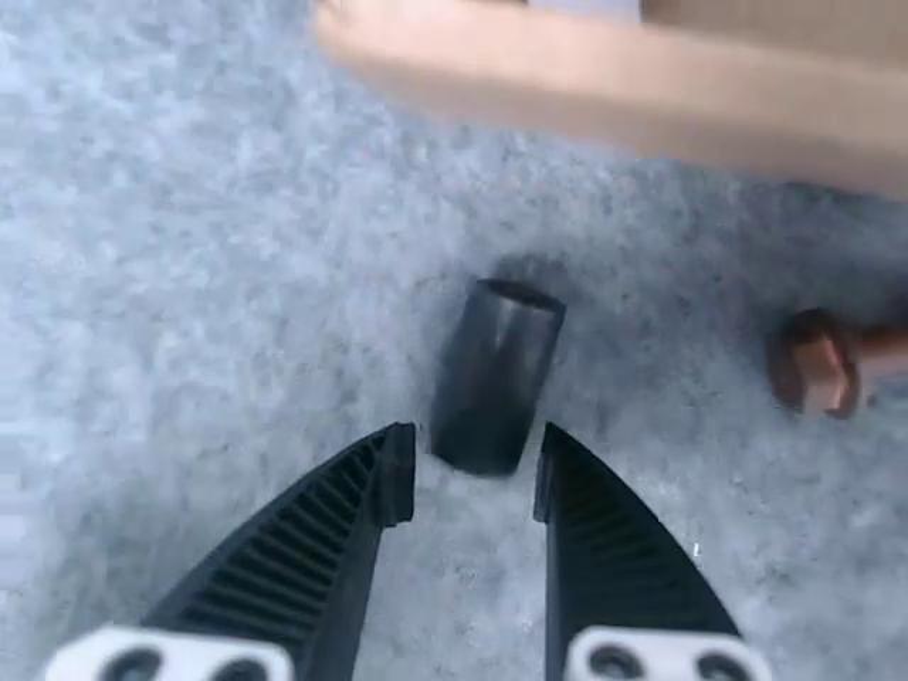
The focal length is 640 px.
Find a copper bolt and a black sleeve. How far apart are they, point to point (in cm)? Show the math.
Copper bolt: pixel (823, 362), depth ≈ 10.8 cm
Black sleeve: pixel (494, 372), depth ≈ 11.5 cm
Gap in the image plane ≈ 5.5 cm
Depth gap = 11.5 - 10.8 = 0.7 cm
Total distance = sqrt(gap in the image plane^2 + depth gap^2) = sqrt(5.5^2 + 0.7^2) = 5.5 cm
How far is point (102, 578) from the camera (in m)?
0.150
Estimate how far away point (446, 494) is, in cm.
13.6
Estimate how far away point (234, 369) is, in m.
0.131
